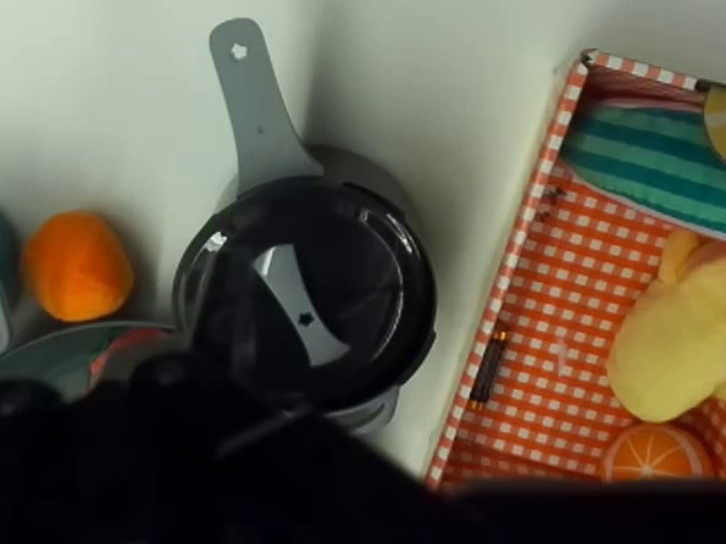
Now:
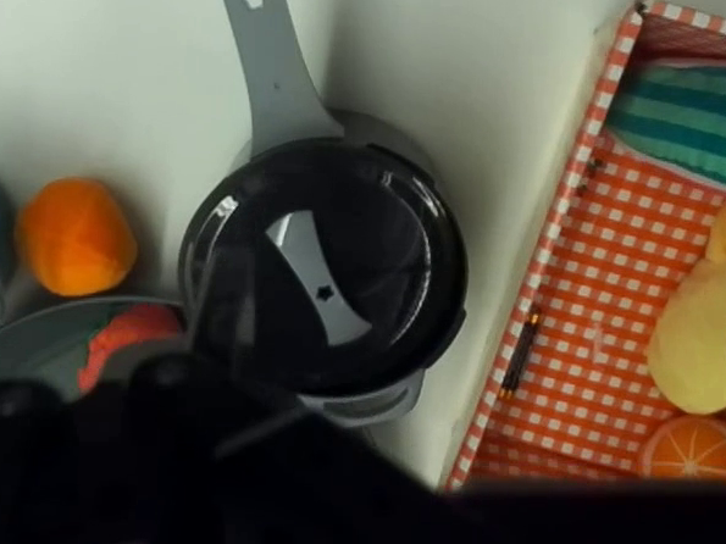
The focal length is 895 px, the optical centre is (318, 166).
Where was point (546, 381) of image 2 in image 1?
[515, 392]
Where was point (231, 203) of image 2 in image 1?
[220, 238]
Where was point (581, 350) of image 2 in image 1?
[547, 364]
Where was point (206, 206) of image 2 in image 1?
[198, 240]
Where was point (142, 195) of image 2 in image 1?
[138, 226]
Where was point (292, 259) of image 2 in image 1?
[275, 288]
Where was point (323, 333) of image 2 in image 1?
[305, 355]
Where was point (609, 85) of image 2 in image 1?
[559, 129]
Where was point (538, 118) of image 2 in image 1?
[502, 152]
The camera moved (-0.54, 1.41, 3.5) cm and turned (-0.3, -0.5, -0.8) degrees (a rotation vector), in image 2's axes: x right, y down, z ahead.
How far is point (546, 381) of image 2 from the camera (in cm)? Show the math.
In image 1: (515, 392)
Lens distortion: small
Corrected for the turn = (515, 392) rotated by (0.3, 0.5, 0.8) degrees = (520, 390)
Disparity in x = 520 - 546 = -26 px
Pixels from centre = 520 - 318 = 202 px
Depth = (focal length * move right - pixels from centre * move ahead) / disparity = (895 * (-0.54) - 202 * 3.5) / (-26) = (-483.3 - 707) / (-26) = -1190.3 / (-26) = 45.8 cm
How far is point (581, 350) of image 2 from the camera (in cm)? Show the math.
In image 1: (547, 364)
Lens distortion: small
Corrected for the turn = (547, 364) rotated by (0.3, 0.5, 0.8) degrees = (552, 363)
Disparity in x = 552 - 581 = -29 px
Pixels from centre = 552 - 318 = 234 px
Depth = (focal length * move right - pixels from centre * move ahead) / disparity = (895 * (-0.54) - 234 * 3.5) / (-29) = (-483.3 - 819) / (-29) = -1302.3 / (-29) = 44.9 cm
